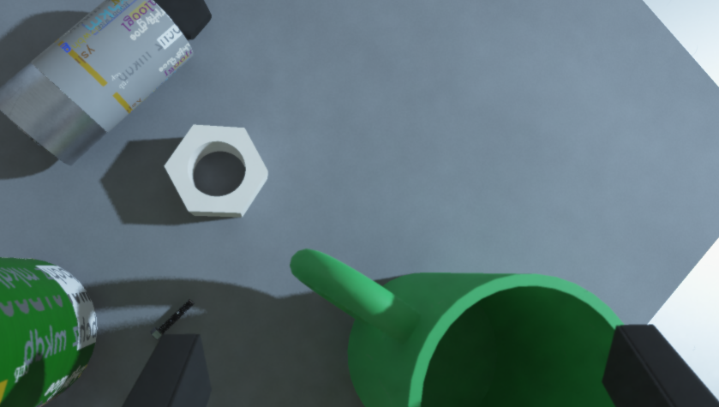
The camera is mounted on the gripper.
<question>Of the mug at pixel column 479, row 349 and the battery at pixel column 93, row 76, which is a longer way from the camera?</question>
<answer>mug</answer>
<question>How far from the bolt at pixel column 171, row 320 is the mug at pixel column 479, row 349 (centimetres)?</question>
<answer>12.3</answer>
<question>Which sits closer to the camera, the bolt at pixel column 171, row 320 or the point at column 505, row 4, in this frame?</question>
<answer>bolt at pixel column 171, row 320</answer>
<question>What distance is the nut at pixel column 206, row 145 from the camera at (centimetres)?</question>
<answer>19.7</answer>
<question>Tell me the distance from the camera to the point at column 375, row 115. I need it in centimetres.</question>
<answer>22.5</answer>
<question>So is the plug at pixel column 186, row 14 further from the camera than 41 cm, would you say? Yes or no?</question>
<answer>no</answer>
<question>Give the depth of the point at column 287, row 183 relative to the camera. I need it in centimetres.</question>
<answer>21.4</answer>
<question>Find the distance between the point at column 308, row 154 and the camera. I need it in centimetres.</question>
<answer>21.8</answer>
